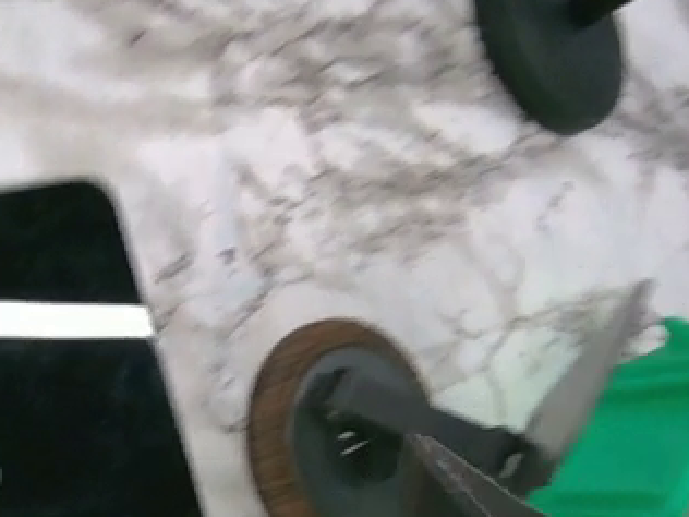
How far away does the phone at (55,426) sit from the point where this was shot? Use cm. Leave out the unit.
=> 24.3
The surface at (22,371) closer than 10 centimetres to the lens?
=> No.
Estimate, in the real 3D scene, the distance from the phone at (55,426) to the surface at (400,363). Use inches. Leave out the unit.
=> 5.9
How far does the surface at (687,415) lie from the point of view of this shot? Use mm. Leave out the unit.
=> 368
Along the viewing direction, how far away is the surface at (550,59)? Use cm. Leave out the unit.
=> 45.2
